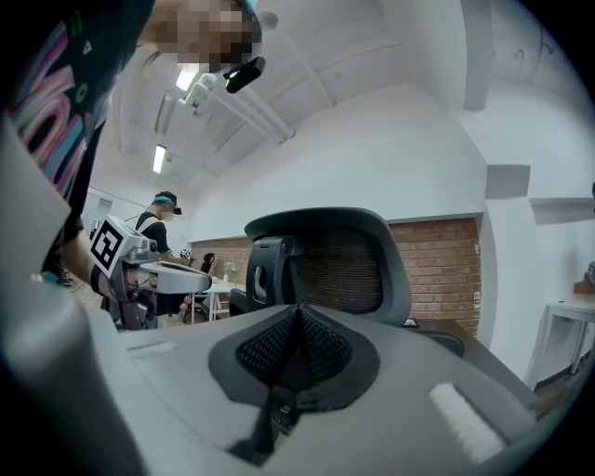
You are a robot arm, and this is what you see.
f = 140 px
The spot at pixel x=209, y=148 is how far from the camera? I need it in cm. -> Close to 216.9 cm.
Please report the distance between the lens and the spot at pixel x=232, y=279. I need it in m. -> It's about 1.872 m away.
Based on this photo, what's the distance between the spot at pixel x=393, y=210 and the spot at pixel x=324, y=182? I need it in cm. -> Roughly 65.1 cm in a straight line.
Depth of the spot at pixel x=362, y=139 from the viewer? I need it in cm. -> 111.0 cm or so.
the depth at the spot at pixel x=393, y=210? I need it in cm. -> The camera is 88.0 cm from the spot at pixel x=393, y=210.
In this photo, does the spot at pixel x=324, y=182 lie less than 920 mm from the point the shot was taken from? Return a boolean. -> false
